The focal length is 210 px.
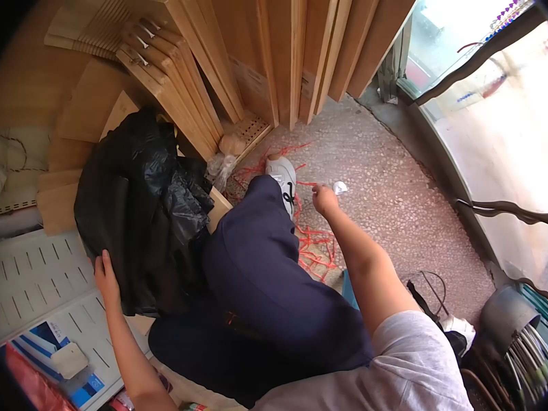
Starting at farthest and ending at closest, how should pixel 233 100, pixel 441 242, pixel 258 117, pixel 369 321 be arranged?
pixel 441 242 > pixel 258 117 > pixel 233 100 > pixel 369 321

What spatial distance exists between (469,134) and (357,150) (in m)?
0.388

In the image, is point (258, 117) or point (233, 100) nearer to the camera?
point (233, 100)

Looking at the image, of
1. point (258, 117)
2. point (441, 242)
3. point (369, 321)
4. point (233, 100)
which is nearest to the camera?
point (369, 321)

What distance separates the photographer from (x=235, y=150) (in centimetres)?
53.5

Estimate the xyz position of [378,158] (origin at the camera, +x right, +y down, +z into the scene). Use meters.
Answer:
(0.351, -0.161, 0.638)

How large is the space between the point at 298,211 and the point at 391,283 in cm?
48.6

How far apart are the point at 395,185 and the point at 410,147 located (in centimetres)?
15.0

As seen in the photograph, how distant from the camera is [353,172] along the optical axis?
0.674 metres

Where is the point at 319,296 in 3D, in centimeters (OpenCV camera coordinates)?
(7.6, 15.5, 32.8)

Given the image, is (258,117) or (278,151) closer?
(258,117)

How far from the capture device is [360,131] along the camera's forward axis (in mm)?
641

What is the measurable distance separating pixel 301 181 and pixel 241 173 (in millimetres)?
227

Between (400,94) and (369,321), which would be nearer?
(369,321)

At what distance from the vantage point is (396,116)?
59.0cm

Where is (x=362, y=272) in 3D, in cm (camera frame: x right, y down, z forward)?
(15.6, 11.9, 33.6)

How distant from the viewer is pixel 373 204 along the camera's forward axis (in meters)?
0.671

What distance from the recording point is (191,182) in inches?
14.48

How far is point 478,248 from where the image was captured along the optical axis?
1.795 ft

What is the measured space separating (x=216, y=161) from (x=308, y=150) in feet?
1.026

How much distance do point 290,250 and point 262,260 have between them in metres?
0.083

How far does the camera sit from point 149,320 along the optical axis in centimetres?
57.8

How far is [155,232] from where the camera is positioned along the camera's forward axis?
327mm
